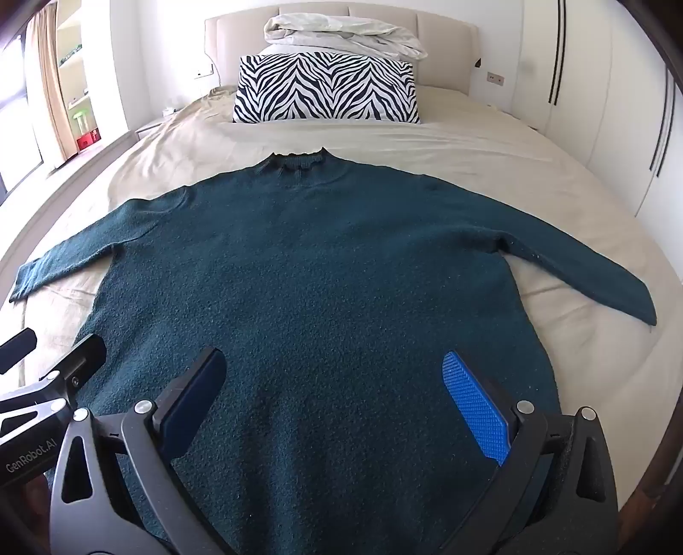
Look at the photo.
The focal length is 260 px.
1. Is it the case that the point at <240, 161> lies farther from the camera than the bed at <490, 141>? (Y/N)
N
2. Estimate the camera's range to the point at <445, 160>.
Approximately 465 millimetres.
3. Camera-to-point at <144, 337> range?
Approximately 208 millimetres.
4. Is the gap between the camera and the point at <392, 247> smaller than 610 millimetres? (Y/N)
Y
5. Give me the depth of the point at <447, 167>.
442 millimetres, roughly.
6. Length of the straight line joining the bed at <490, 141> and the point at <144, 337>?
863 millimetres or so.
